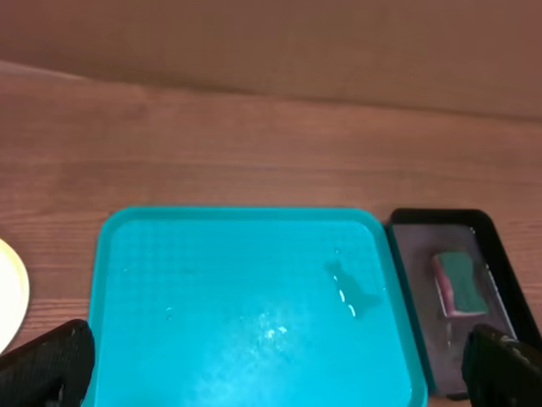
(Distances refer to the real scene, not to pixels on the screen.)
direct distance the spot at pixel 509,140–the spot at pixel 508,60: 18.2 cm
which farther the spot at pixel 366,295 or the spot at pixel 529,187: The spot at pixel 529,187
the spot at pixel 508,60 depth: 67.4 cm
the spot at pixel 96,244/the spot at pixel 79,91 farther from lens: The spot at pixel 79,91
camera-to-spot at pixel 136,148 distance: 59.0 cm
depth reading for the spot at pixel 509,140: 78.5 cm
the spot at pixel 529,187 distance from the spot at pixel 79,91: 83.4 cm
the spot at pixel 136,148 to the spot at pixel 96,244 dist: 16.4 cm
